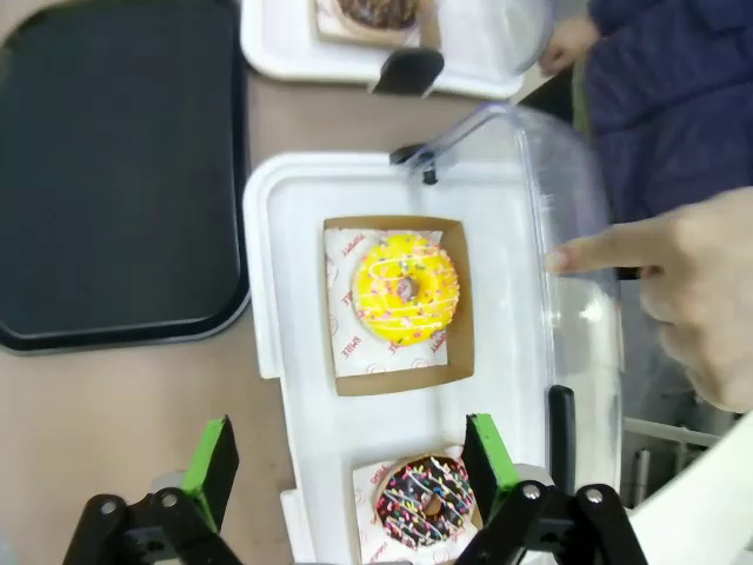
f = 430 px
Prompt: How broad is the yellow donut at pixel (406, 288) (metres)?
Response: 0.091

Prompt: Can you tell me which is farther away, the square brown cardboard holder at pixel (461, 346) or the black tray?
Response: square brown cardboard holder

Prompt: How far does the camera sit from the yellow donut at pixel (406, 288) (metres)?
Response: 0.353

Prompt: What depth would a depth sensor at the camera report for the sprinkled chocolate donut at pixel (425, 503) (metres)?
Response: 0.345

